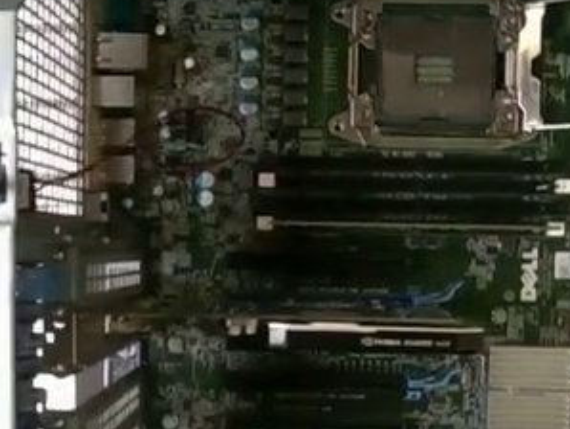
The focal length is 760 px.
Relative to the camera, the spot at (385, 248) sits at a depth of 38 centimetres.
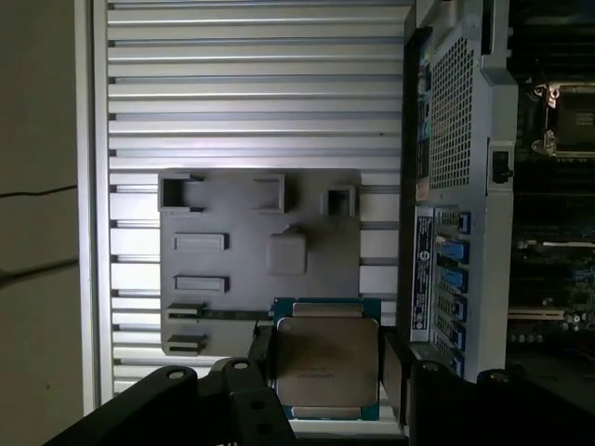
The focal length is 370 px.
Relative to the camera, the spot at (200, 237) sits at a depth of 39 centimetres.
